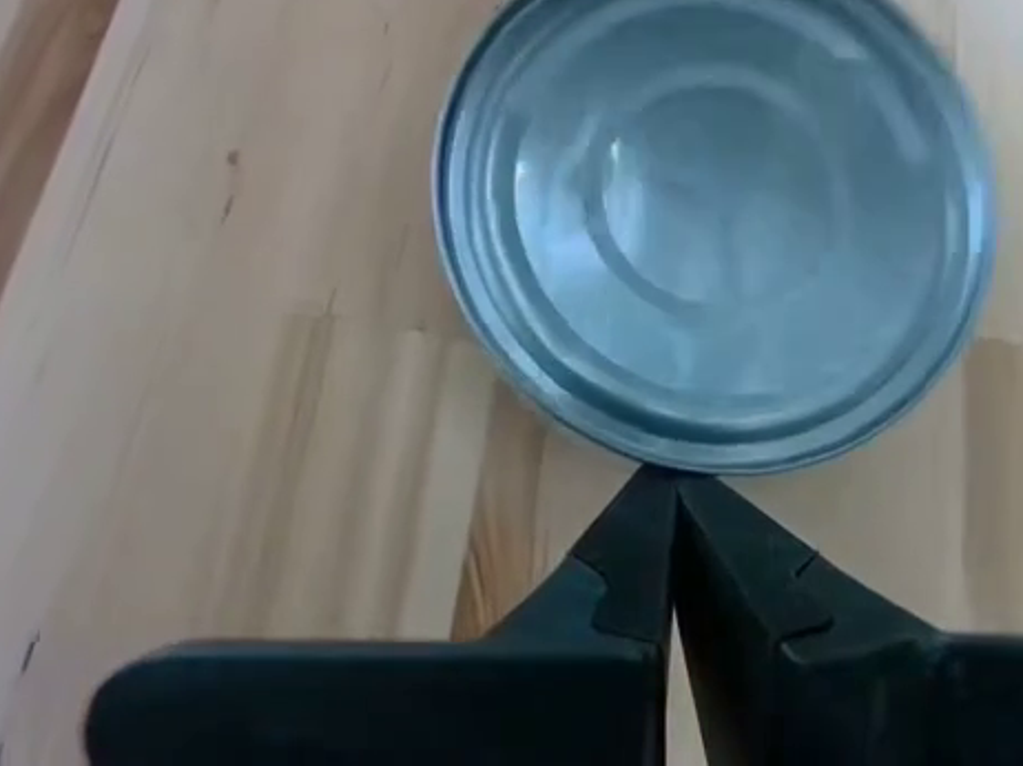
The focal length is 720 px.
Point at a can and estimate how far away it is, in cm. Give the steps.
Location: (718, 187)
Endpoints: (437, 221), (993, 221)
Apparent span = 993 - 437 = 556 px
Physical span ~ 9.4 cm
Distance = focal length * physical span / apparent span = 720 * 9.4 / 556 = 12.2 cm
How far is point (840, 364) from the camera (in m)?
0.12
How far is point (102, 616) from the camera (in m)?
0.12
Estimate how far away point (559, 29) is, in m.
0.12
